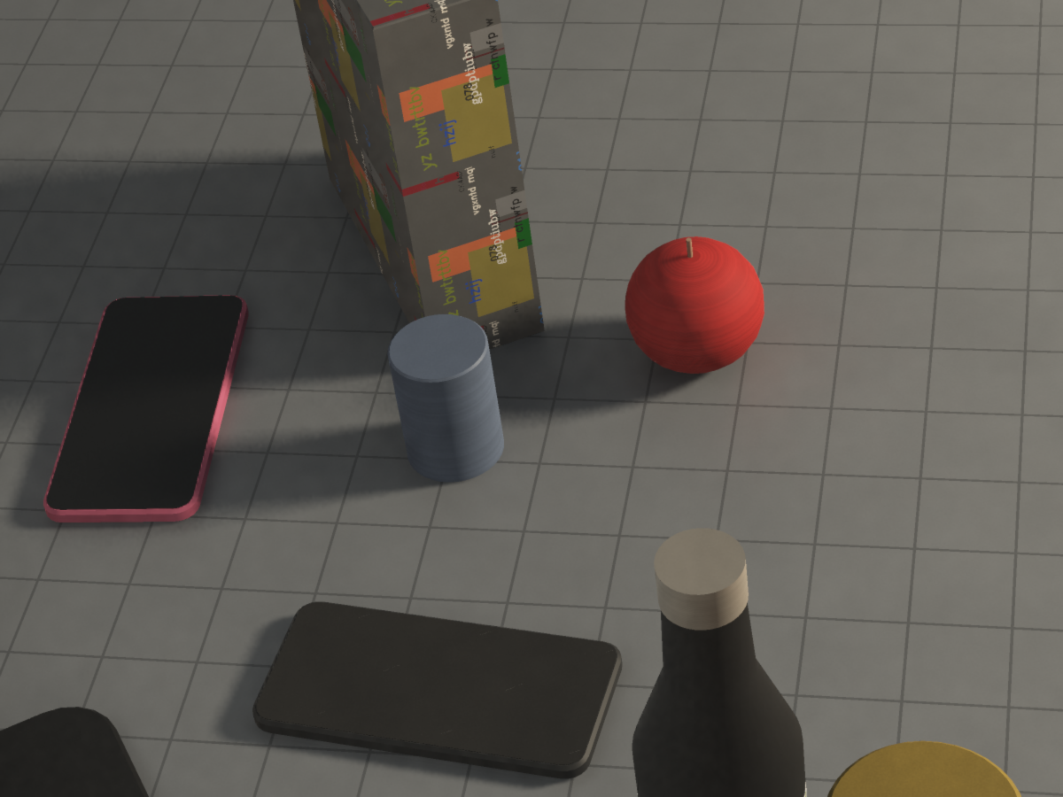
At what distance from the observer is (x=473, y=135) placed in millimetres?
1213

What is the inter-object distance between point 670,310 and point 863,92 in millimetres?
252

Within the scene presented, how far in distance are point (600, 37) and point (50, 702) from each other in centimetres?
52.9

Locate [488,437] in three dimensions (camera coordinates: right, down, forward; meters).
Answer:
(-0.020, 0.018, 1.225)

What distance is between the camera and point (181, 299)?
134.1cm

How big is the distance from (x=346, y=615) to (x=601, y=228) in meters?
0.290

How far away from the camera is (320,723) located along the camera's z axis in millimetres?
1124

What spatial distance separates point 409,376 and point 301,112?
1.035 feet

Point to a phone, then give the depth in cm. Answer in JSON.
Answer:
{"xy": [148, 410], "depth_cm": 128.2}

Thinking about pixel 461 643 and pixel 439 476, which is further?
pixel 439 476

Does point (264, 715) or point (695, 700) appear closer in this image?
point (695, 700)

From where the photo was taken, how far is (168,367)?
1.303 m

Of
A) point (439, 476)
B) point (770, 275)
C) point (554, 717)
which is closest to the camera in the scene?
point (554, 717)

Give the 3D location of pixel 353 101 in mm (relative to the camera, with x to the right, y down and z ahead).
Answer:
(-85, -142, 1262)

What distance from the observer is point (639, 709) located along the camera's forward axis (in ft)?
3.677

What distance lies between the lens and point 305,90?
1.476 m

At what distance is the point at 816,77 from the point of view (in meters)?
1.433

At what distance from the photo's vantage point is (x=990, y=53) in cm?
143.2
